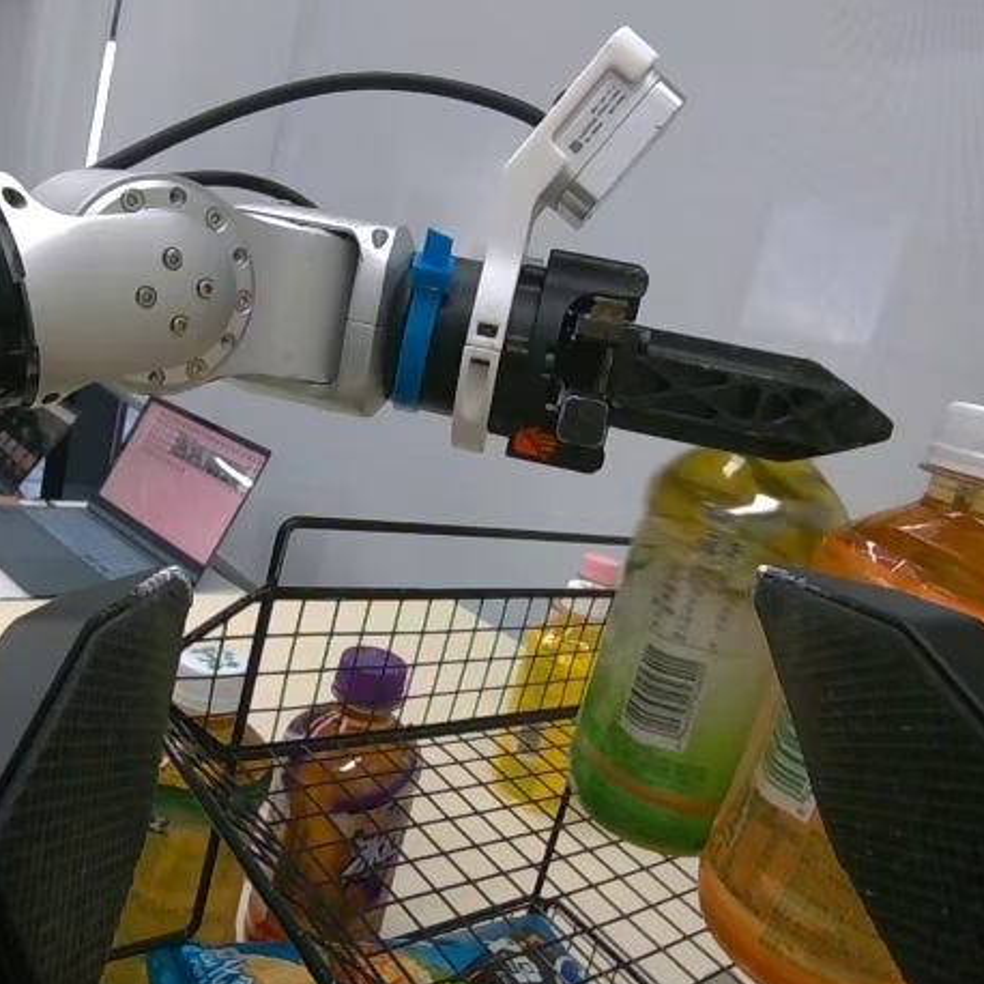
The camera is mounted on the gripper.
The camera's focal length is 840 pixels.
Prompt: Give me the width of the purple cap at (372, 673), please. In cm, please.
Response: 3.0

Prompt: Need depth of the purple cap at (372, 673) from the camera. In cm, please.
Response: 34.8

